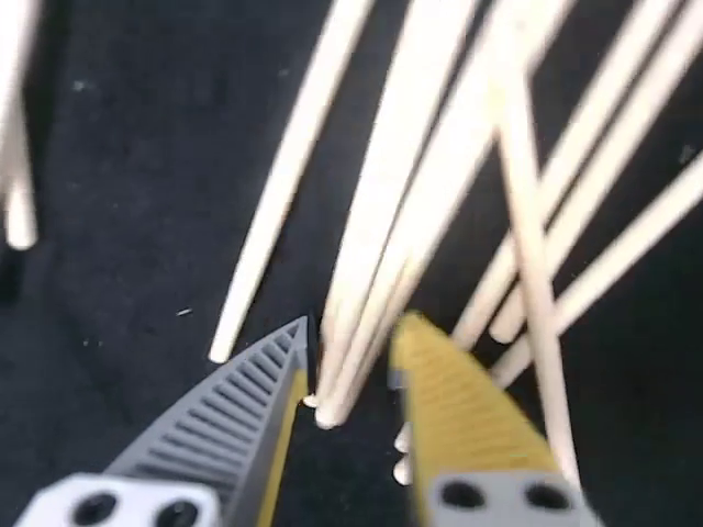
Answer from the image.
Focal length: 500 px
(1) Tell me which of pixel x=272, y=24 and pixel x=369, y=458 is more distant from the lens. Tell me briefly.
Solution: I think pixel x=369, y=458.
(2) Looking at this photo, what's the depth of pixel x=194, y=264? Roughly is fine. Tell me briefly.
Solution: Looks like 12 centimetres.
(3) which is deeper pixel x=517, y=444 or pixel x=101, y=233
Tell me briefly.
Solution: I think pixel x=101, y=233.
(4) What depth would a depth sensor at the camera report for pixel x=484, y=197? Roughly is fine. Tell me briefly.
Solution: The camera is 11 centimetres from pixel x=484, y=197.
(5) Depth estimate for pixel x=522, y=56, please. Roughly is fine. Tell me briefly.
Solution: Pixel x=522, y=56 sits about 10 centimetres away.
